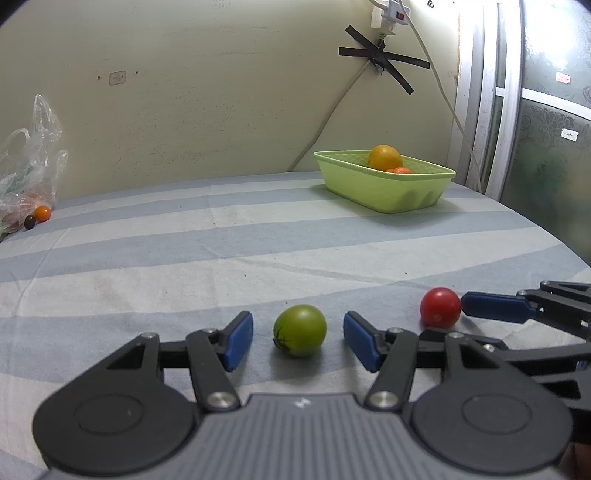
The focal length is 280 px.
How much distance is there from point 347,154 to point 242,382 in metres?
0.394

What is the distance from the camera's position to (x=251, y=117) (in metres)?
0.446

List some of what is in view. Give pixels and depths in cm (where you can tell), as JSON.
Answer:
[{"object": "green tomato", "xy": [299, 329], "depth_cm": 13.7}, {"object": "red tomato", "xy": [440, 307], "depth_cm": 15.8}, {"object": "small orange fruit", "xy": [41, 213]}, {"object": "light green basket", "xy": [383, 187], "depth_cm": 29.8}]

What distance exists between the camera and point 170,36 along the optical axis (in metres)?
0.317

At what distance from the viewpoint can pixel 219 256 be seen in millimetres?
230

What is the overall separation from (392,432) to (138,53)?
21.78 inches

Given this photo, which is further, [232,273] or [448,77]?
[448,77]

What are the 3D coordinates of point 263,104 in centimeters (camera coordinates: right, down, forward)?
(-6.9, -26.9, 44.0)

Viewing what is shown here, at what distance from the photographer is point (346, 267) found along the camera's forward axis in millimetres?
223

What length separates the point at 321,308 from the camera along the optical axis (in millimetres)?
182

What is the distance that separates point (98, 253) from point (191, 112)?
0.308 metres

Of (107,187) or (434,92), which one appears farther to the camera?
(434,92)

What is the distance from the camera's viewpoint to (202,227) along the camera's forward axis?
27.7 cm

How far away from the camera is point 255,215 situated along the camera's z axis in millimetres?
303

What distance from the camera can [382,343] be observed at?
0.104 meters

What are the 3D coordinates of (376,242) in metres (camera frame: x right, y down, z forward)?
(0.072, -0.012, 0.261)

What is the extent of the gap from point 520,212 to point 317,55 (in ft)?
1.729

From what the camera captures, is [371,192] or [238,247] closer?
[238,247]
